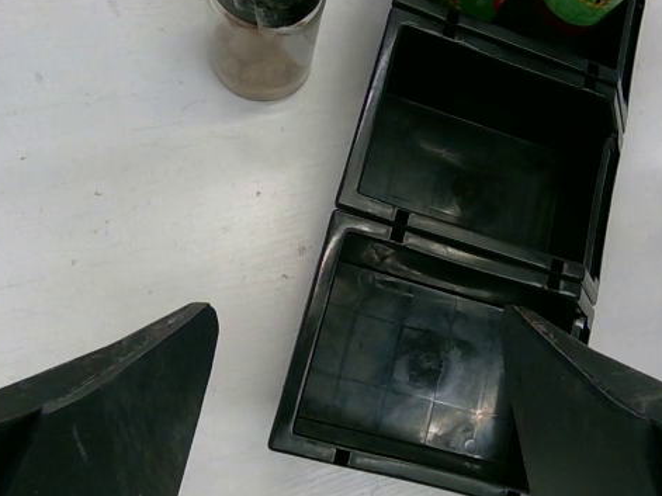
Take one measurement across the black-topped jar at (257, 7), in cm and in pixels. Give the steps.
Actual span ~ 5.7 cm
Edge pixels: (211, 7), (323, 7)
Span in pixels = 323 - 211 = 112 px
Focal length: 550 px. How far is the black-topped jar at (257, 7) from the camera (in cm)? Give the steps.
Distance from the camera = focal length * actual span / span in pixels = 550 * 5.7 / 112 = 28.0 cm
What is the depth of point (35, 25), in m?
0.337
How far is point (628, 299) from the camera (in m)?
0.392
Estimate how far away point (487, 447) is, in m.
0.350
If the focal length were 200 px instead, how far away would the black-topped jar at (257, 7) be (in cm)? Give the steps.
Distance from the camera = focal length * actual span / span in pixels = 200 * 5.7 / 112 = 10.2 cm
